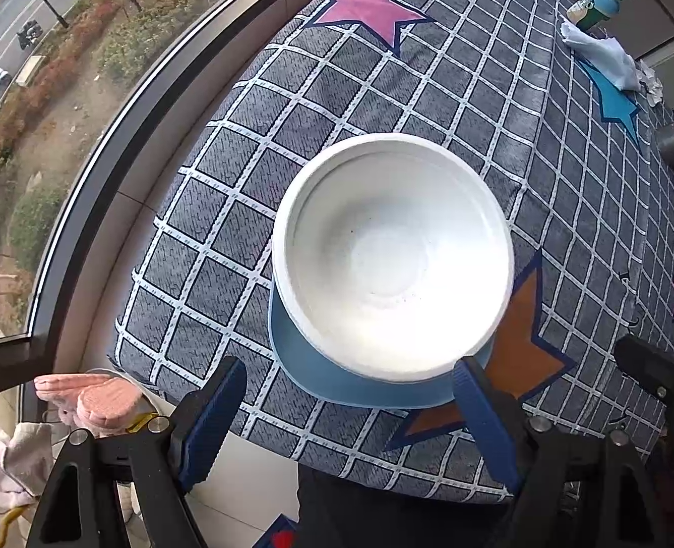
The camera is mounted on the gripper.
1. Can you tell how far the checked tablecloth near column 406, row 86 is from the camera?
218 mm.
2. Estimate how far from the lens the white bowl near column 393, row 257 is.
187 mm.
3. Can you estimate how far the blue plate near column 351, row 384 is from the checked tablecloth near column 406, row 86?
228 mm.
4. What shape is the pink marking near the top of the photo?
A star
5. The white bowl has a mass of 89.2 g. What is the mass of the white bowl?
89.2 g
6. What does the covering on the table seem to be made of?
It seems to be made of fabric.
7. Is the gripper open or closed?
The gripper is open.
